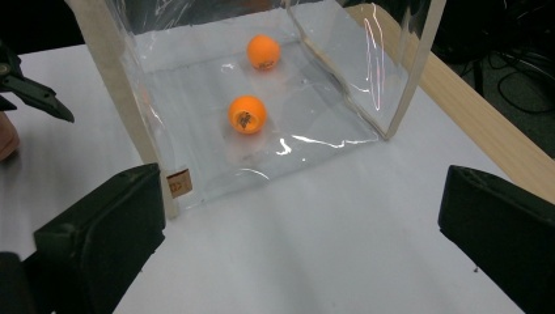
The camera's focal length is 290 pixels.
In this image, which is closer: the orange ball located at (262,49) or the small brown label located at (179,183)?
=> small brown label
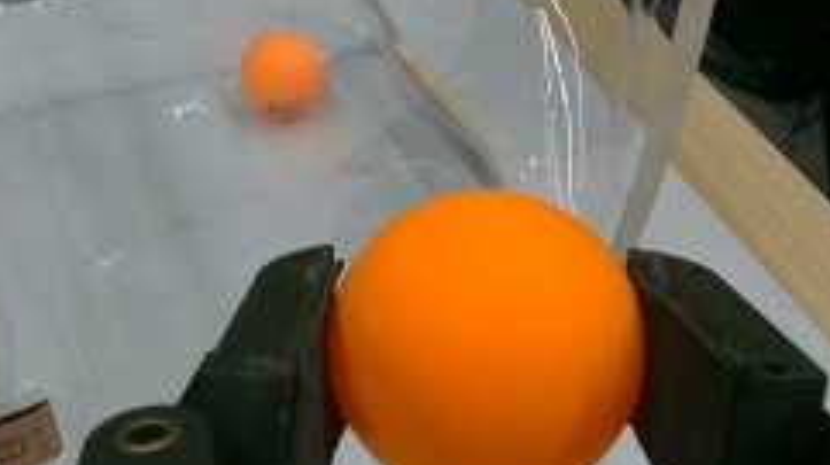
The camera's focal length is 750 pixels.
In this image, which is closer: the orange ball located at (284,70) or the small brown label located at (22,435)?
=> small brown label
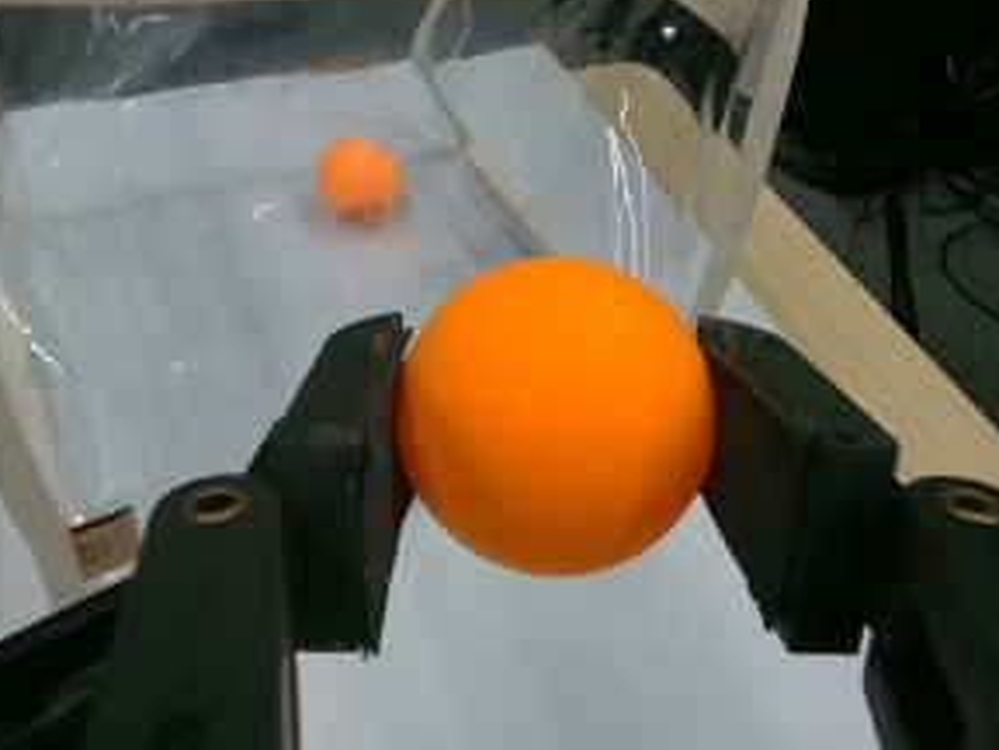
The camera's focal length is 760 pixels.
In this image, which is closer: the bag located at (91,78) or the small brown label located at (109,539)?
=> small brown label
